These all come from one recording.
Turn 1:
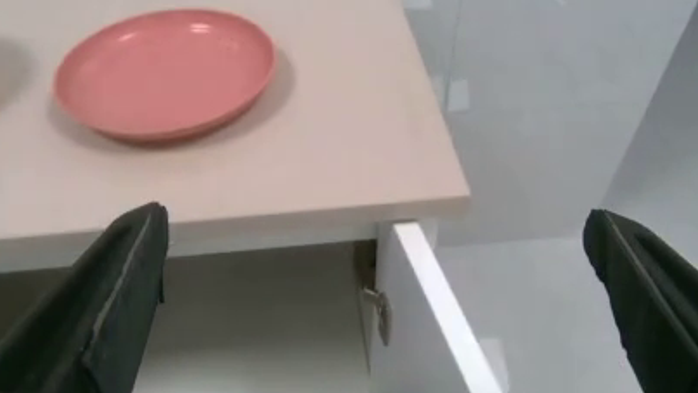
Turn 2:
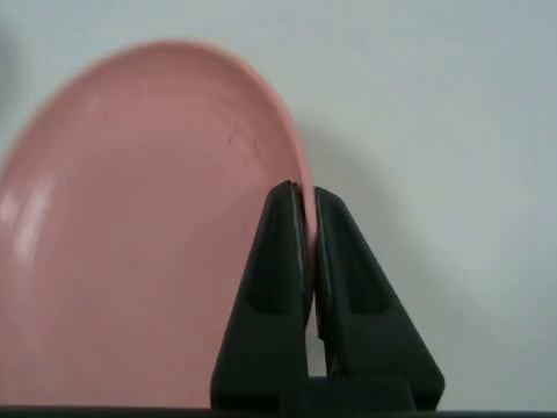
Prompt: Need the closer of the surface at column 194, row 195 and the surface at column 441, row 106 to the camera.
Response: the surface at column 194, row 195

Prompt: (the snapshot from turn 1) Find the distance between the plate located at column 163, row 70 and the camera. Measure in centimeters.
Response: 48.0 cm

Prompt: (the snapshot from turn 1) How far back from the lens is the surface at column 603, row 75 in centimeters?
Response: 113.7 cm

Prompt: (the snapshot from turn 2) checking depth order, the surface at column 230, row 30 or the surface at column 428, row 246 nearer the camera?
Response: the surface at column 428, row 246

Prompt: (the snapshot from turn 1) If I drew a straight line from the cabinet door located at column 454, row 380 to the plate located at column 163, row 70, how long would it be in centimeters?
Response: 33.9 cm

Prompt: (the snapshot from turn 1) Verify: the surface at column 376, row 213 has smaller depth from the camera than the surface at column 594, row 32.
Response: yes

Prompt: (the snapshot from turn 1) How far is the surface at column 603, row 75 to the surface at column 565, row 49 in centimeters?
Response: 11.9 cm

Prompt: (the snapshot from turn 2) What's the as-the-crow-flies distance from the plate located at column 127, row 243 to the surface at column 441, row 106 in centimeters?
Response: 17.5 cm

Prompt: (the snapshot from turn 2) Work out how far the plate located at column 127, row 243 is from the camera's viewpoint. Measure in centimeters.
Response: 17.9 cm

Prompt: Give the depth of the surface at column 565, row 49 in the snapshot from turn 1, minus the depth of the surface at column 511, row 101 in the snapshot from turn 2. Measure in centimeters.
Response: 88.5 cm

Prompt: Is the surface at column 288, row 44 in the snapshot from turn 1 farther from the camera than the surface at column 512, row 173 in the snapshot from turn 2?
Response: yes

